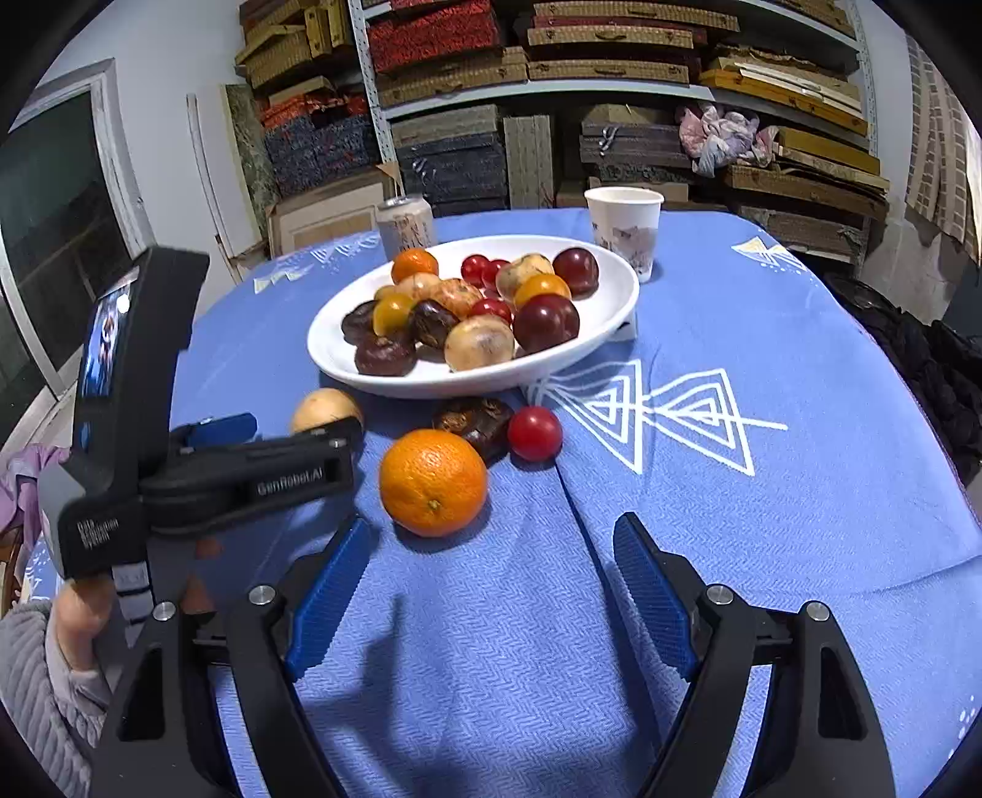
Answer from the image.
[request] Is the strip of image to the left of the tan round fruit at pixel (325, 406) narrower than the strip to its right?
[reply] yes
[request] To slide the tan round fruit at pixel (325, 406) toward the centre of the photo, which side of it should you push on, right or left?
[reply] left
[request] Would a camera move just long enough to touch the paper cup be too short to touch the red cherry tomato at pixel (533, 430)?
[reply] no
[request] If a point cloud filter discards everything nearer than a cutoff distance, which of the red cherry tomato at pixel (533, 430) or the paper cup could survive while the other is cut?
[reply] the paper cup
